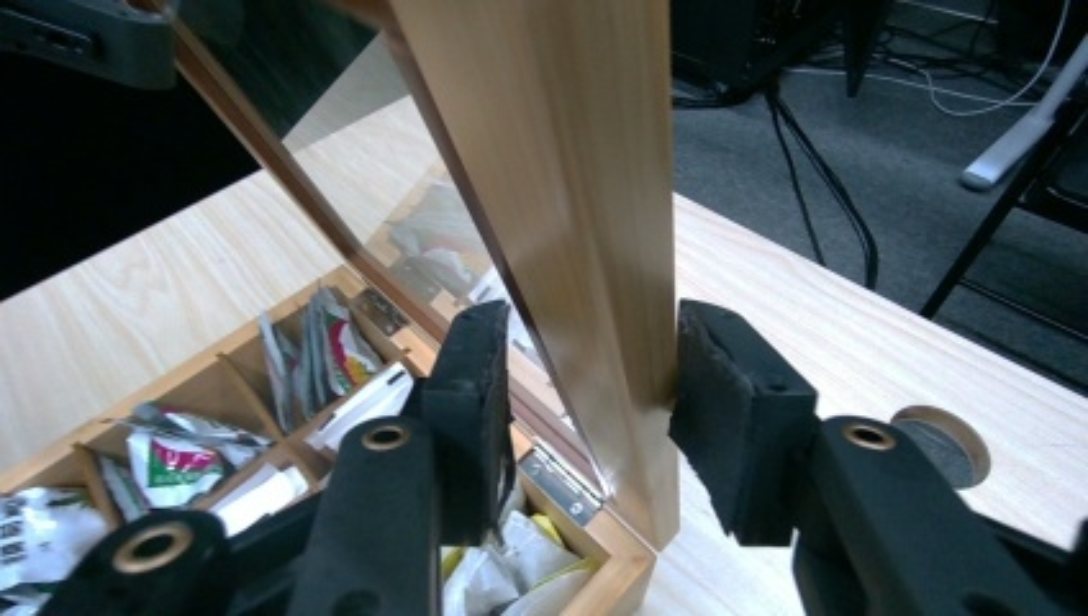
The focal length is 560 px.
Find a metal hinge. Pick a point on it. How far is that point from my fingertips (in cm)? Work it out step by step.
Where the fingertips would meet: at (586, 350), depth ≈ 11.2 cm
Metal hinge: at (565, 488), depth ≈ 22.9 cm
Forward = object depth − fingertip depth = 22.9 − 11.2 = 11.7 cm
Right of the fingertips ≈ 0.1 cm
Down from the fingertips ≈ 6.6 cm
Distance = √(forward² + right² + down²) = √(11.7² + 0.1² + 6.6²) = 13.4 cm
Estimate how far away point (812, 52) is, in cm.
178.7
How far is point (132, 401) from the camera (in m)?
0.268
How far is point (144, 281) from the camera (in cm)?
43.1
